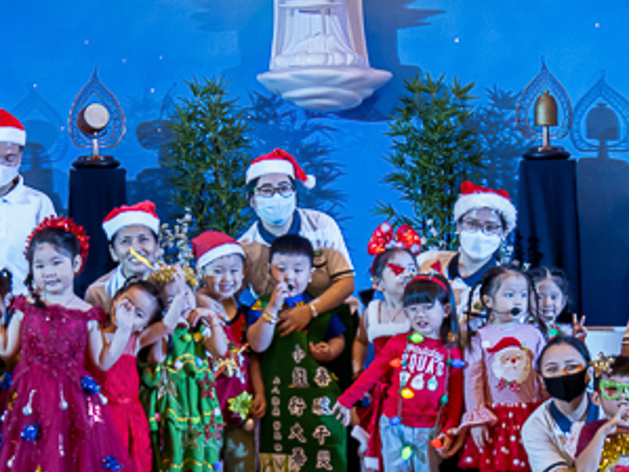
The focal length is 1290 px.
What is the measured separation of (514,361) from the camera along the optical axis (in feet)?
14.2

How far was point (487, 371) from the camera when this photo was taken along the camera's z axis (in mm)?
4403

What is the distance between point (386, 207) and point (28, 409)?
15.5ft

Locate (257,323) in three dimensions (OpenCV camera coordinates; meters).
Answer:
(-0.20, 0.31, 4.58)

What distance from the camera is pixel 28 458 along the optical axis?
3.97 m

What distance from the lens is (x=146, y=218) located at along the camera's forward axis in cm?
435

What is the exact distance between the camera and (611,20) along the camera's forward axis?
862 centimetres

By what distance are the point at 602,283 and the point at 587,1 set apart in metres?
1.88

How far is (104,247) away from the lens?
7918 millimetres

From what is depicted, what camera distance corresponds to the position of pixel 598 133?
338 inches

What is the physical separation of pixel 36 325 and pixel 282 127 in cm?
471

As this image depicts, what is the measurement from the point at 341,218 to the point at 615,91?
1.99 metres

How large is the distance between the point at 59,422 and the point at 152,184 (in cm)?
474

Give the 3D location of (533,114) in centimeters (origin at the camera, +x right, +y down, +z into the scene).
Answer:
(143, -79, 845)

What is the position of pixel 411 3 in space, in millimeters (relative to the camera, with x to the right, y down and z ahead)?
(647, -1545, 8685)

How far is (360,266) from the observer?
8.77 metres

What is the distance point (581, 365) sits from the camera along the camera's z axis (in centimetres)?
413

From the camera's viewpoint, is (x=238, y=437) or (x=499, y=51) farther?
(x=499, y=51)

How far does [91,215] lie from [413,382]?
3983 mm

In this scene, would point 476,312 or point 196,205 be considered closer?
point 476,312

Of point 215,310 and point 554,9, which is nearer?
point 215,310
